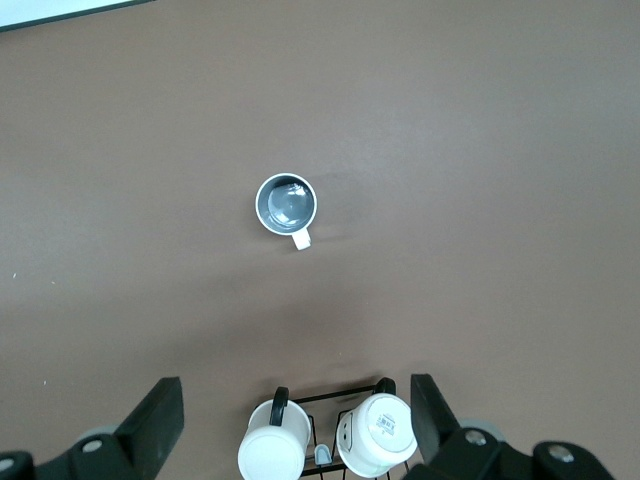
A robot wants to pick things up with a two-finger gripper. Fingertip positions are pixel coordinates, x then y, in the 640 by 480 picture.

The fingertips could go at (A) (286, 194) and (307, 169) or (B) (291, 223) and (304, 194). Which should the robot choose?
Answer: A

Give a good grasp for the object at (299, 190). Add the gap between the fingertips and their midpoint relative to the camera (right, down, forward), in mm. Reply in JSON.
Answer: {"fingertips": [[283, 235], [312, 181]], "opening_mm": 90, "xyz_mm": [-36, -48, 571]}

